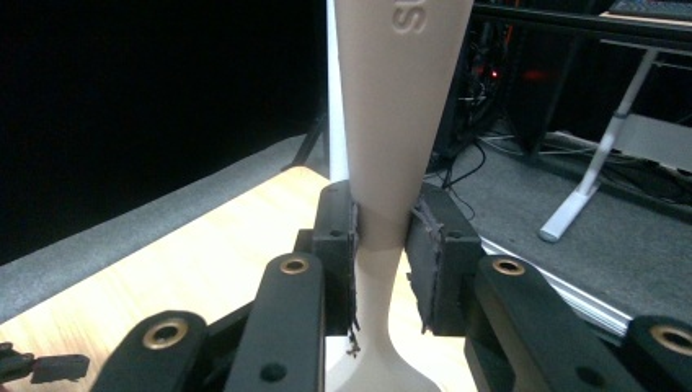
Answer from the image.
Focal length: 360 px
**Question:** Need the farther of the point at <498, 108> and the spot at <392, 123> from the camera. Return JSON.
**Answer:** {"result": "point at <498, 108>"}

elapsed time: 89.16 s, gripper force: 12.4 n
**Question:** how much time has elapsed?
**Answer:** 89.16 s

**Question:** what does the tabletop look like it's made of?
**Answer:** light wood or wood laminate

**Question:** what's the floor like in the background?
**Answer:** it's covered in grey carpet, with some dark cables lying on it.

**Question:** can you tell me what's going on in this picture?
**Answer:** a black gripper is holding a smooth beige object by its narrow part over a light wooden table, with a dark room and grey carpet behind.

